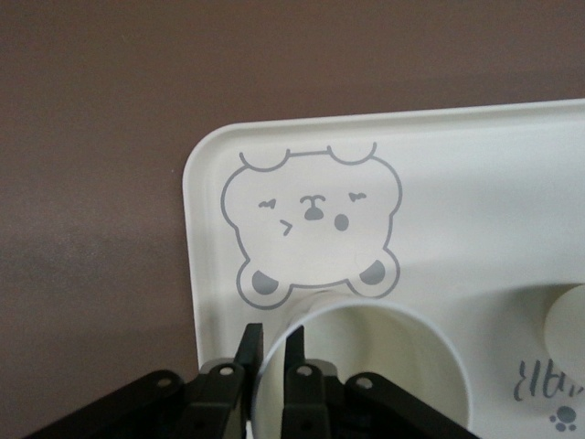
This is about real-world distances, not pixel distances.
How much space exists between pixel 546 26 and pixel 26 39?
0.993ft

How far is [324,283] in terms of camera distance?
0.204 m

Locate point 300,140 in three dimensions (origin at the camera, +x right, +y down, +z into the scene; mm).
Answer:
(3, -47, 202)

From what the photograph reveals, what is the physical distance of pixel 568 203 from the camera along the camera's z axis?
20.6 centimetres

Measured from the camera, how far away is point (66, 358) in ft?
0.666

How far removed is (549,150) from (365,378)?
183 mm

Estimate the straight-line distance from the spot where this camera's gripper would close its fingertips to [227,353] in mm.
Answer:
49

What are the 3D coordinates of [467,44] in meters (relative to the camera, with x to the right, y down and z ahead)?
(0.102, -0.106, 0.208)

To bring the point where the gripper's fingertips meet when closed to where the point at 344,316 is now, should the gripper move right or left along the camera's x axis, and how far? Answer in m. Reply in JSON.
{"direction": "right", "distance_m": 0.038}

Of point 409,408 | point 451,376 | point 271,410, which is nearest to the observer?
point 409,408

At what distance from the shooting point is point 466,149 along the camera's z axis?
0.205m

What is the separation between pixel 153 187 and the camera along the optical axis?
20.4 cm

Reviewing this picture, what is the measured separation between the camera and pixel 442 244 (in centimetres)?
20.5

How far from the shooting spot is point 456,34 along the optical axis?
20.7 centimetres

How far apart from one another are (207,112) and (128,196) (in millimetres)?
66

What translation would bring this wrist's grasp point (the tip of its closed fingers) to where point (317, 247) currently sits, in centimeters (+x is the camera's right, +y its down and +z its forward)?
(2.3, -4.9, 3.9)

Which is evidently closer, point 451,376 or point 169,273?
point 451,376

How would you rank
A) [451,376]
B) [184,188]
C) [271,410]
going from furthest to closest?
[184,188], [451,376], [271,410]

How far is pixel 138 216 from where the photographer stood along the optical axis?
0.668ft

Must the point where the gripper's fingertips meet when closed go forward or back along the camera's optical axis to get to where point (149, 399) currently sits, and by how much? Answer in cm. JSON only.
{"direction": "back", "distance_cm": 6.1}

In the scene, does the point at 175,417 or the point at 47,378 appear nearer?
the point at 175,417

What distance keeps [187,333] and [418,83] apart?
0.650 feet

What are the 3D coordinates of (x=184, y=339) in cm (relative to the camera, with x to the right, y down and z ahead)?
(-6.4, 6.7, 20.4)

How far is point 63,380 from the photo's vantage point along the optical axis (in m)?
0.203

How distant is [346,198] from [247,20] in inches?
4.68

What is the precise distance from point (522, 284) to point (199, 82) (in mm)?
222

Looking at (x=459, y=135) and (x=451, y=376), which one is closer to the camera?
(x=451, y=376)
